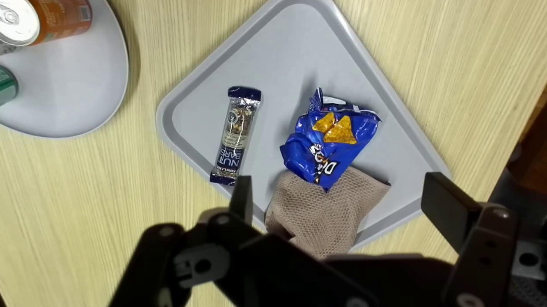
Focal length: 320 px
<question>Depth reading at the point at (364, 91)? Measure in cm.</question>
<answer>44.7 centimetres</answer>
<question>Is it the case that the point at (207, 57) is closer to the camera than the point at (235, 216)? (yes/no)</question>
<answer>No</answer>
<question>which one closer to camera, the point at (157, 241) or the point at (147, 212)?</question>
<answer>The point at (157, 241)</answer>
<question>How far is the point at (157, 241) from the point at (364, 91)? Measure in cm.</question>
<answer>40.1 centimetres</answer>
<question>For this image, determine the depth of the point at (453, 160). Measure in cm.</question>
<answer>50.0 centimetres</answer>
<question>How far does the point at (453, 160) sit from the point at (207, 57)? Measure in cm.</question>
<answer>40.5 centimetres</answer>
